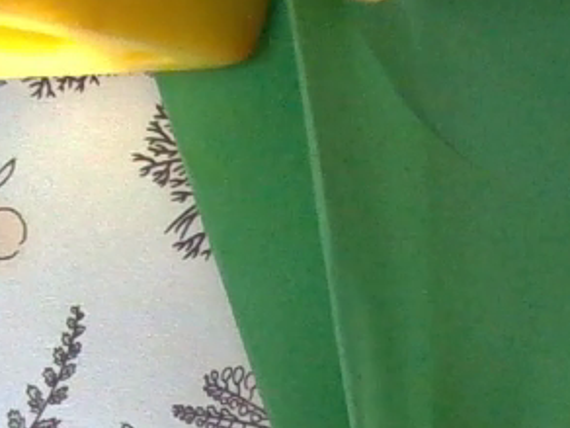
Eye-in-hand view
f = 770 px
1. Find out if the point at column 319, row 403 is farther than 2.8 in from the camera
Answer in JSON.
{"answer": true}
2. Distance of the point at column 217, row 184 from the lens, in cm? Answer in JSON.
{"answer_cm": 11}
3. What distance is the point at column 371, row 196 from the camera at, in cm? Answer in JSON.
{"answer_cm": 10}
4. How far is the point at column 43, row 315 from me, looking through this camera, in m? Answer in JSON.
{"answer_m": 0.11}
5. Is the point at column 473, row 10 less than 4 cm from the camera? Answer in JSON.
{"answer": false}
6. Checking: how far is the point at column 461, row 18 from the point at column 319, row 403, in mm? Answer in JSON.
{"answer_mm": 54}
